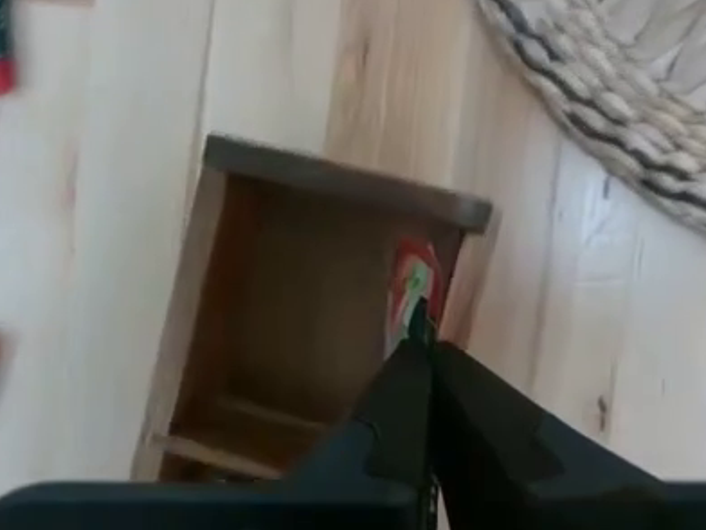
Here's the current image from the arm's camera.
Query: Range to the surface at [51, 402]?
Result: around 21.1 centimeters
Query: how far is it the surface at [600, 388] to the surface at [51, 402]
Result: around 18.9 centimeters
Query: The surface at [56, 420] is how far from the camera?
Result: around 21.1 centimeters
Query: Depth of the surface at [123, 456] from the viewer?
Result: around 20.8 centimeters
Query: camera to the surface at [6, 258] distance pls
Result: around 20.9 centimeters
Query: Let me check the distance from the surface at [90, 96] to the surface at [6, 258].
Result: around 6.5 centimeters
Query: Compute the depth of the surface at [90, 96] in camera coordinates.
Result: around 20.2 centimeters
